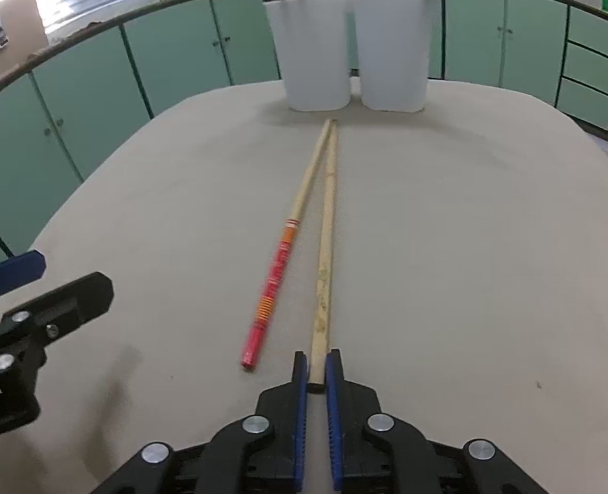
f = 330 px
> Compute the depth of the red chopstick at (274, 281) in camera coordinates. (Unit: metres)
0.156 meters
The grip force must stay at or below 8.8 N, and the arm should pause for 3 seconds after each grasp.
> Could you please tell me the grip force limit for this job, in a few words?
8.8 N
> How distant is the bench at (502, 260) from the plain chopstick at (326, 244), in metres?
0.095 meters
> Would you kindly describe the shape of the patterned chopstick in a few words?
Long, thin and straight
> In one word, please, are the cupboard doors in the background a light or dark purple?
Green
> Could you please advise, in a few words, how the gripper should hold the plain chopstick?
Gently, to avoid snapping it
